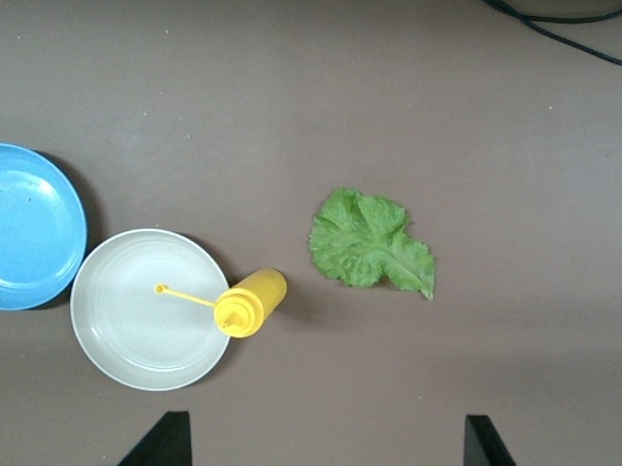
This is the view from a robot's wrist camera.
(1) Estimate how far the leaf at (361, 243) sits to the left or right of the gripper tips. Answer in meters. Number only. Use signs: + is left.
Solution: -0.013
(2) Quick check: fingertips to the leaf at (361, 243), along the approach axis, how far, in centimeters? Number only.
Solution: 39.8
